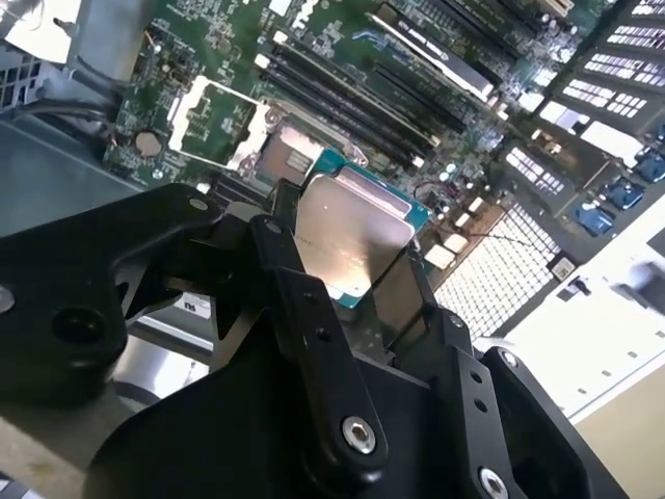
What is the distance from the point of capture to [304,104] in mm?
326

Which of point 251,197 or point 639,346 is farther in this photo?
point 639,346

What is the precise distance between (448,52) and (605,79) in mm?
121

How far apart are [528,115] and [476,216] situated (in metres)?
0.09

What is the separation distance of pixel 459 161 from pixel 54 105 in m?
0.34

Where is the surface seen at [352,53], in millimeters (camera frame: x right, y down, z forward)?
(16, -147, 309)

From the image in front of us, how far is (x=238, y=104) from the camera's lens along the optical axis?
32.7cm

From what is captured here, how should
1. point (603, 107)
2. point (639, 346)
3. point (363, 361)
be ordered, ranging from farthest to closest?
point (639, 346) → point (603, 107) → point (363, 361)

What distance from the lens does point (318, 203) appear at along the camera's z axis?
5.25 inches

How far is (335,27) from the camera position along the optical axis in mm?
300

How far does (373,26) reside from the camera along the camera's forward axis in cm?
29.8

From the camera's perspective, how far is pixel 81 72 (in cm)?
32.8

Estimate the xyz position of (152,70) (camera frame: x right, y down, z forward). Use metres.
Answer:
(-0.138, -0.137, 0.313)

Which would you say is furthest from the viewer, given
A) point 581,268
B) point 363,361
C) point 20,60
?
point 20,60

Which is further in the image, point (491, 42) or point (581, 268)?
point (491, 42)

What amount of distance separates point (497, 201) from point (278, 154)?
190 mm

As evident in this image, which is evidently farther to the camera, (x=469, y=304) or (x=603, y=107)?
(x=469, y=304)

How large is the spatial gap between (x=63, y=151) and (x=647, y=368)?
0.70 meters

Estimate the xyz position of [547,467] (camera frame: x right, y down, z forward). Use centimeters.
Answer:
(4.7, 4.7, 8.8)

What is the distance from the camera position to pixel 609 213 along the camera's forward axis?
24.2 cm

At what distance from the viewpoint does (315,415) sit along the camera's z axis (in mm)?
62

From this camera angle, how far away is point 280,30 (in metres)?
0.30

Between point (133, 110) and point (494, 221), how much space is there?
310mm
